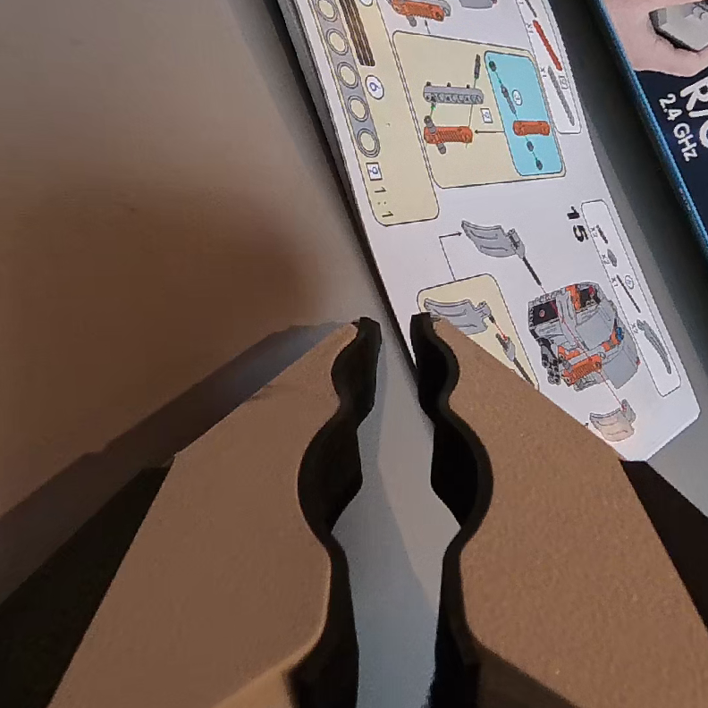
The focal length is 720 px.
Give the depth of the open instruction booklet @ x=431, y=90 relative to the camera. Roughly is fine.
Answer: Close to 20 centimeters.
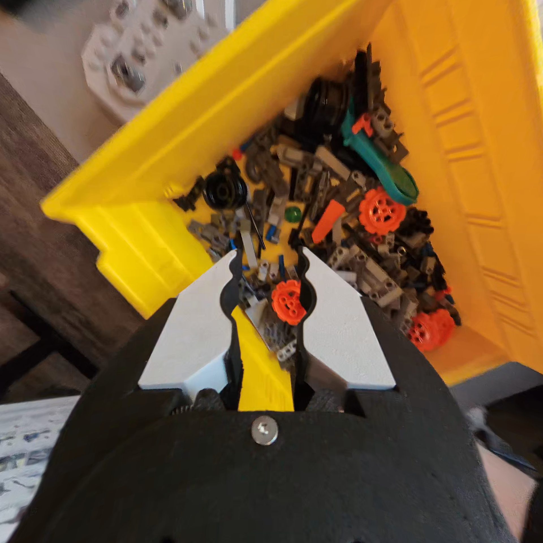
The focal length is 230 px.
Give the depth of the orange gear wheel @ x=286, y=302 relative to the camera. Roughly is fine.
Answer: Close to 21 centimeters.
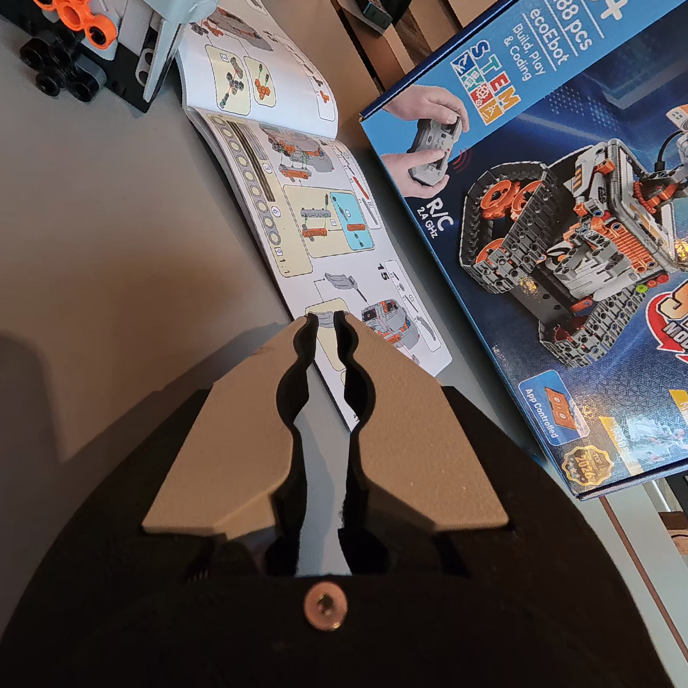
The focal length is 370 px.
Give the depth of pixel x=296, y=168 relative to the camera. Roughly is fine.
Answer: Close to 21 centimeters.
